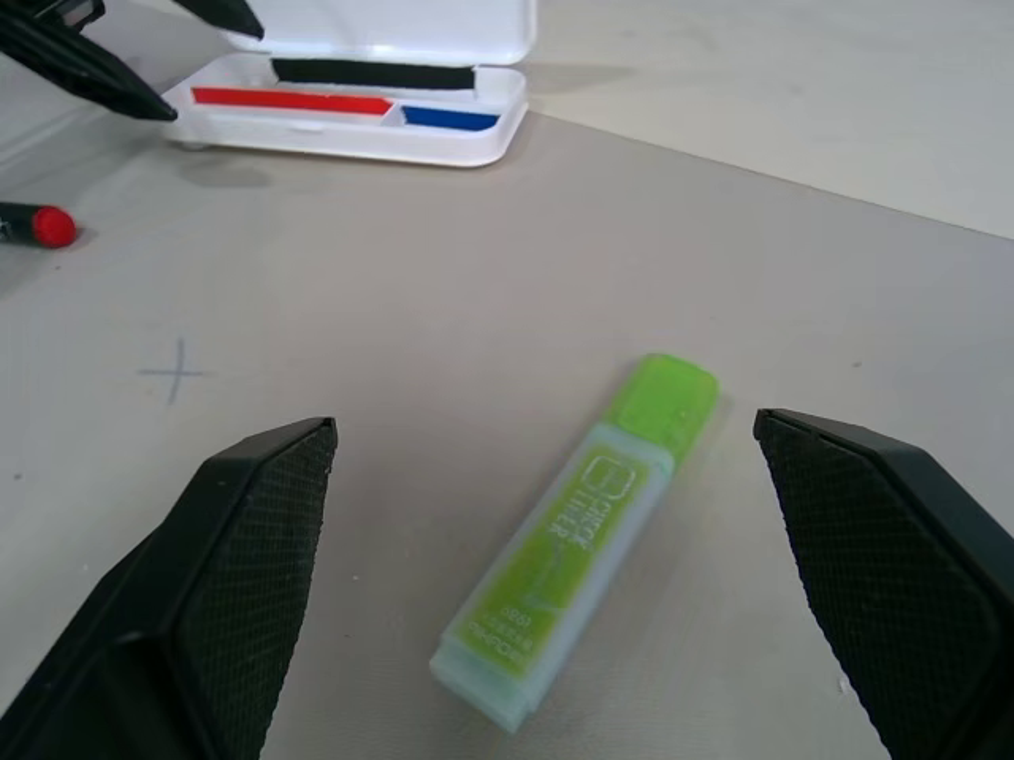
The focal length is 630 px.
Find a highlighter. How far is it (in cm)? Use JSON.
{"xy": [579, 531], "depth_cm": 15.4}
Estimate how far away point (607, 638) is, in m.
0.15
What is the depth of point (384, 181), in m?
0.31
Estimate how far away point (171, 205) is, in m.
0.30
